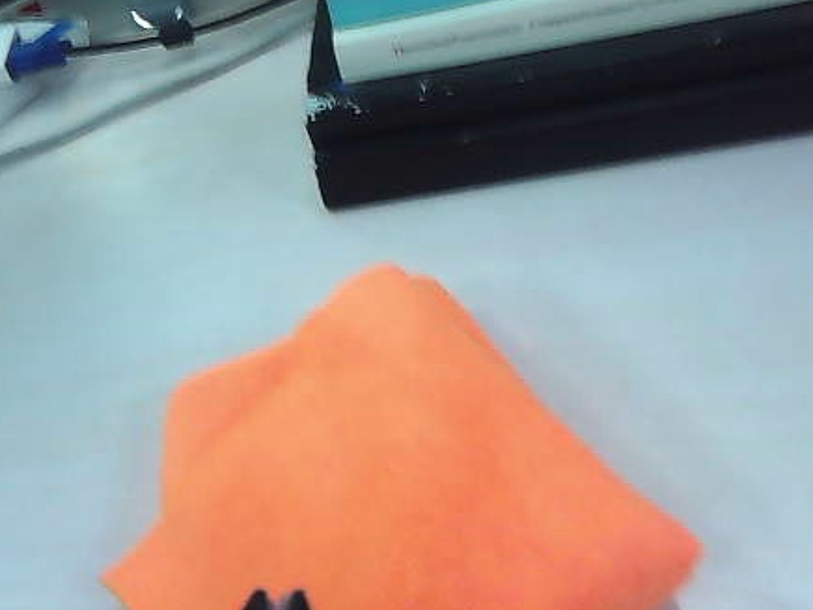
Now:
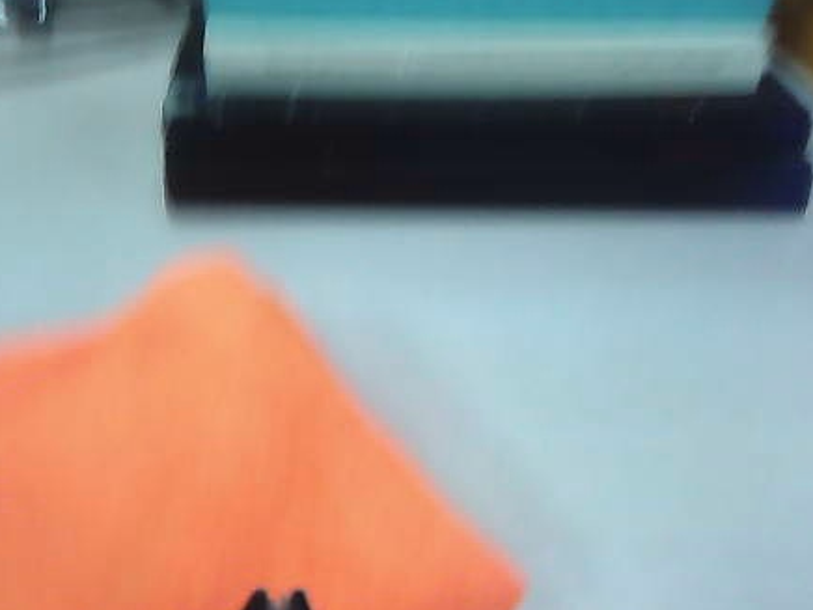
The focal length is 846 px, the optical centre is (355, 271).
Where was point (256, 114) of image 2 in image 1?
[390, 100]
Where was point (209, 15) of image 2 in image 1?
[334, 9]
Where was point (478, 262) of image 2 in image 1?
[628, 209]
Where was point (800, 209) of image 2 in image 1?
out of view
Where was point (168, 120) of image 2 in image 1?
[312, 121]
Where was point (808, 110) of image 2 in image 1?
out of view
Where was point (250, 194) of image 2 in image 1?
[396, 176]
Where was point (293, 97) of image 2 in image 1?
[423, 77]
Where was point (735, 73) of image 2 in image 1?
out of view
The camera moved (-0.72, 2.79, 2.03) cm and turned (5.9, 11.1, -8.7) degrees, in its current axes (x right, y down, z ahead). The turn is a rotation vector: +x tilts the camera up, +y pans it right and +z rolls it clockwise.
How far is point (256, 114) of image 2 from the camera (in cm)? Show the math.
In image 1: (390, 100)
Lens distortion: small
Without the rotation = (390, 100) rotated by (-5.9, -11.1, 8.7) degrees = (245, 183)
Disparity in y = 183 - 114 = 69 px
Pixels from centre = 183 - 271 = -88 px
Depth = (focal length * move down - pixels from centre * move ahead) / disparity = (846 * 2.79 - (-88) * 2.03) / 69 = (2360.34 - (-178.64)) / 69 = 2538.98 / 69 = 36.8 cm
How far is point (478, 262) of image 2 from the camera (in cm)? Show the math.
In image 1: (628, 209)
Lens distortion: small
Without the rotation = (628, 209) rotated by (-5.9, -11.1, 8.7) degrees = (456, 325)
Disparity in y = 325 - 262 = 63 px
Pixels from centre = 325 - 271 = 54 px
Depth = (focal length * move down - pixels from centre * move ahead) / disparity = (846 * 2.79 - 54 * 2.03) / 63 = (2360.34 - 109.62) / 63 = 2250.72 / 63 = 35.7 cm
